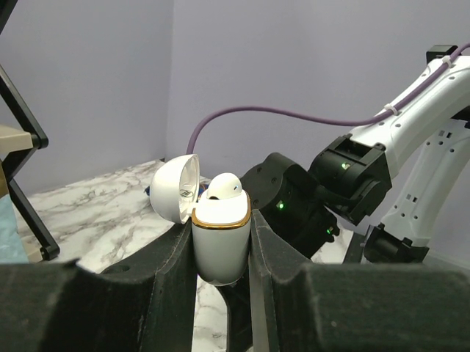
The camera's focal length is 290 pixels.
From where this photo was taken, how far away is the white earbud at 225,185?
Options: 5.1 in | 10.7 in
5.1 in
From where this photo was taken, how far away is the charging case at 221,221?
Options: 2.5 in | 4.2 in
4.2 in
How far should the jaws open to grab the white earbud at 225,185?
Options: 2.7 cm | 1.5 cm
1.5 cm
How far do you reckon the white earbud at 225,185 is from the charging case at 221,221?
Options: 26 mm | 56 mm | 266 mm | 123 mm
26 mm
